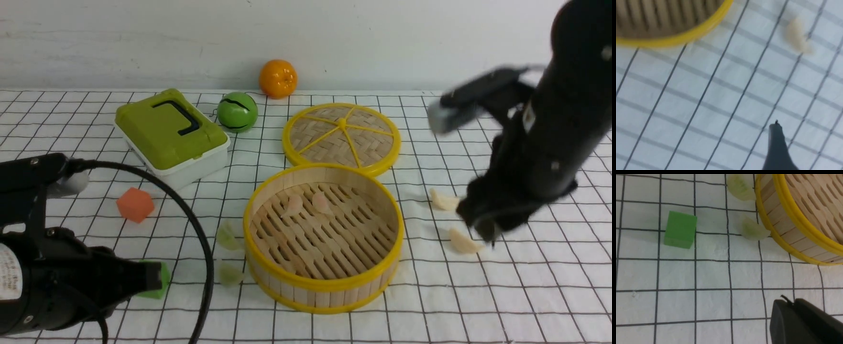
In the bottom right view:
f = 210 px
With the gripper opened to 2 cm, will the green cube at <681, 229> fit between the fingers? (yes/no) -> no
